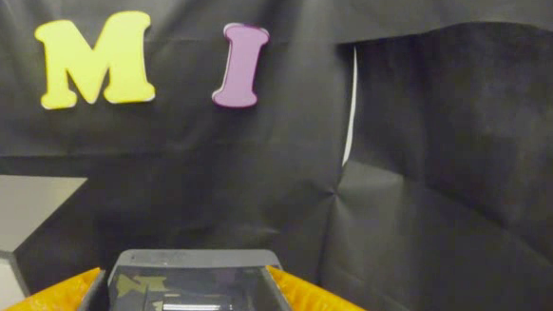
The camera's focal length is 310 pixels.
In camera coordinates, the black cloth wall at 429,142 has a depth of 68 cm.
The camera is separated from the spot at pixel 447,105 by 62 cm.
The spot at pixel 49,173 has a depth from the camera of 76 cm.
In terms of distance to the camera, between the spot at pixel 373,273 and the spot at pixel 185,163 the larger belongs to the spot at pixel 185,163.
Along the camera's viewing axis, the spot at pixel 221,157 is 95 cm out.
